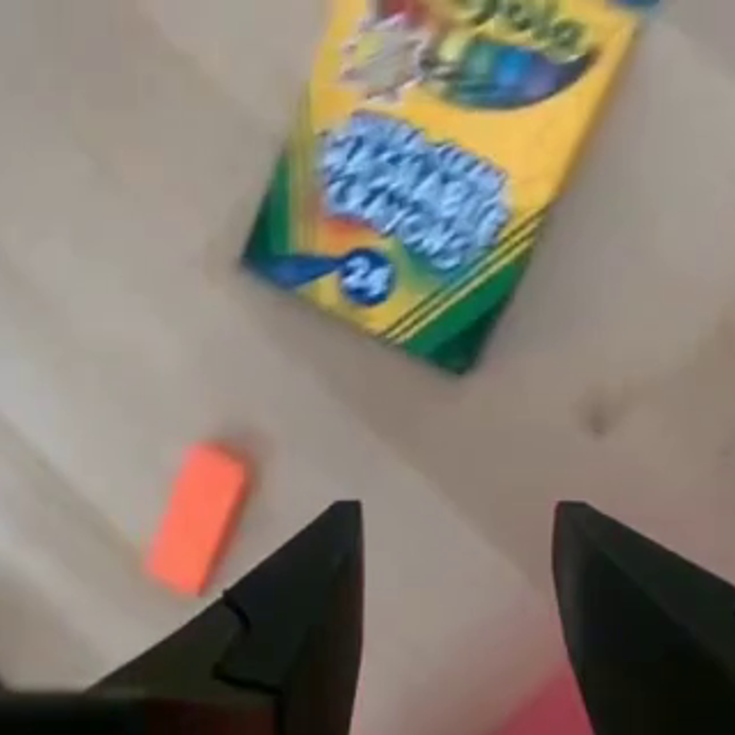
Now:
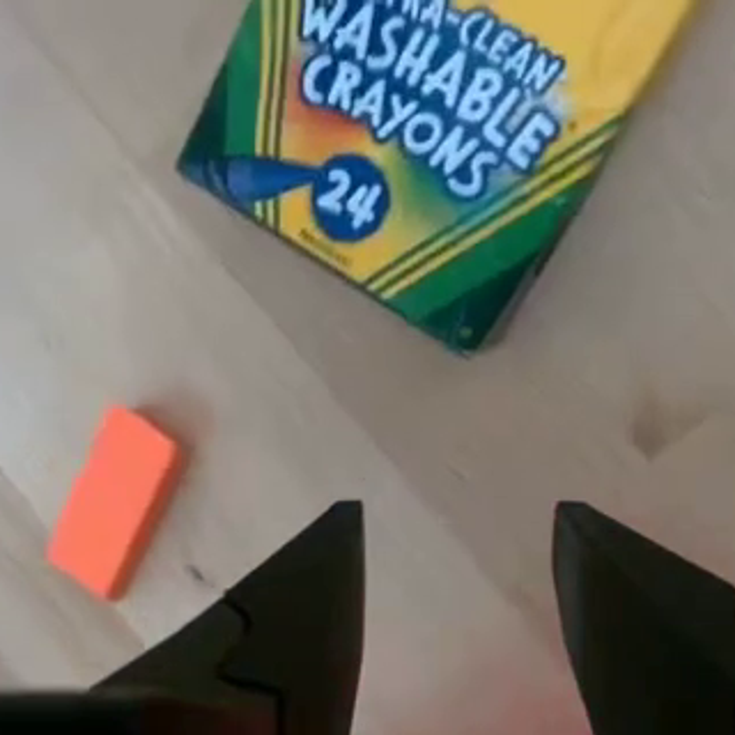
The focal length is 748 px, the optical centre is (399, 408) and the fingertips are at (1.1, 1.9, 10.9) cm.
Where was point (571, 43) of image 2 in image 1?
[510, 159]
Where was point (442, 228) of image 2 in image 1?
[433, 291]
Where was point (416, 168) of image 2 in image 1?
[412, 252]
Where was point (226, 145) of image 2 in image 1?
[273, 249]
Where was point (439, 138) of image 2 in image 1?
[427, 230]
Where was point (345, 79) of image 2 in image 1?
[356, 195]
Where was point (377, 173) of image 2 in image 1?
[385, 257]
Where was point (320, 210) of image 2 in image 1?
[346, 287]
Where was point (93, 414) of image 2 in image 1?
[176, 455]
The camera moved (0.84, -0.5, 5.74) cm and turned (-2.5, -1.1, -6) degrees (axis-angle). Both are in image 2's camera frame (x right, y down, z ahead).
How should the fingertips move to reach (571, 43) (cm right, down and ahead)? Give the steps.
Same point in image 1: (510, 159)
Lens distortion: small
Corrected for the turn = (510, 159) rotated by (2.5, 1.1, 6) degrees = (554, 135)
Disparity in y = 135 - 43 = 92 px
Pixels from centre = 135 - 408 = -273 px
Depth = (focal length * move down - pixels from centre * move ahead) / disparity = (748 * (-0.5) - (-273) * 5.74) / 92 = (-374 - (-1567.02)) / 92 = 1193.02 / 92 = 13.0 cm
Right of the camera = (x - centre x) * depth / focal length = (571 - 399) * 13.0 / 748 = 3.0 cm
Down from the camera = (y - centre y) * depth / focal length = (43 - 408) * 13.0 / 748 = -6.3 cm
Offset = (right, down, depth) - fingertips = (3.0, -6.3, 13.0) - (1.1, 1.9, 10.9) = (1.9, -8.2, 2.1) cm
Would the fingertips close on that exact spot? no
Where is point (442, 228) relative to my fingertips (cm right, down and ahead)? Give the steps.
Same point in image 1: (433, 291)
Lens distortion: small
Corrected for the turn = (433, 291) rotated by (2.5, 1.1, 6) degrees = (462, 262)
Disparity in y = 262 - 228 = 34 px
Pixels from centre = 262 - 408 = -146 px
Depth = (focal length * move down - pixels from centre * move ahead) / disparity = (748 * (-0.5) - (-146) * 5.74) / 34 = (-374 - (-838.04)) / 34 = 464.04 / 34 = 13.6 cm
Right of the camera = (x - centre x) * depth / focal length = (442 - 399) * 13.6 / 748 = 0.8 cm
Down from the camera = (y - centre y) * depth / focal length = (228 - 408) * 13.6 / 748 = -3.3 cm
Offset = (right, down, depth) - fingertips = (0.8, -3.3, 13.6) - (1.1, 1.9, 10.9) = (-0.3, -5.2, 2.7) cm
Would the fingertips close on that exact spot? no
